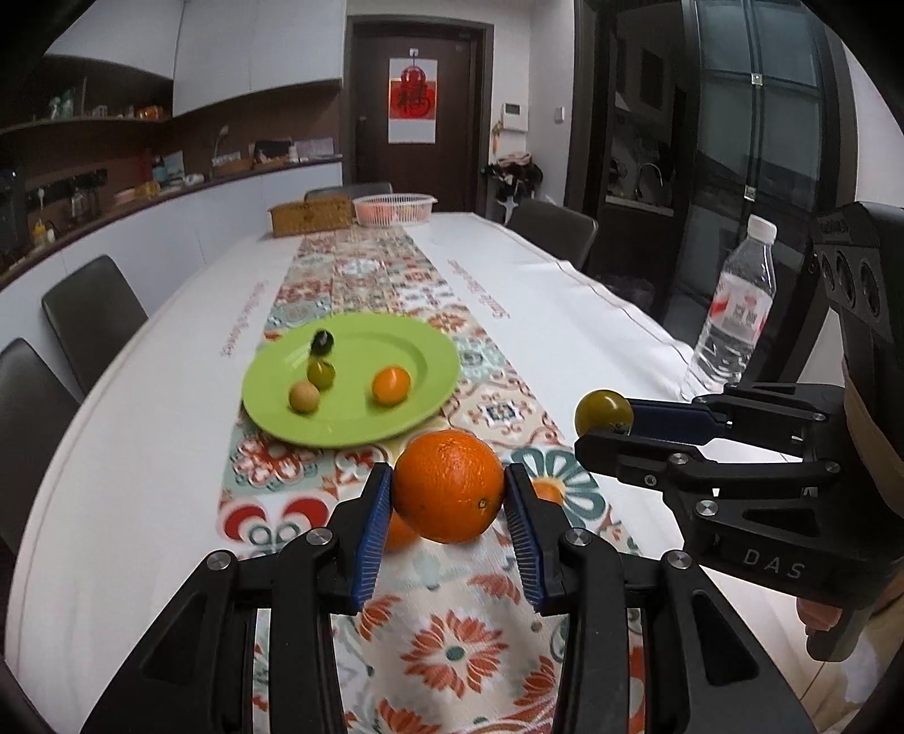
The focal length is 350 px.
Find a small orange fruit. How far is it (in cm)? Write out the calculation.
Position in the image: (390, 384)
Edge pixels: (391, 366), (391, 407)
Apparent span = 407 - 366 = 41 px
True span ≈ 3.7 cm
Distance from the camera = focal length * true span / apparent span = 350 * 3.7 / 41 = 31.6 cm
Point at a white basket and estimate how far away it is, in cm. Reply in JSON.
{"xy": [394, 208], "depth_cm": 94.4}
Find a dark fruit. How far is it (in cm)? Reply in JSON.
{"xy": [323, 341], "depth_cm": 36.5}
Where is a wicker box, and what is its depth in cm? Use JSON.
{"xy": [309, 216], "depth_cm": 91.0}
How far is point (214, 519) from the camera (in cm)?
20.5
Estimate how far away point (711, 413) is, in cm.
12.2
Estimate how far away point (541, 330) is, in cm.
45.1
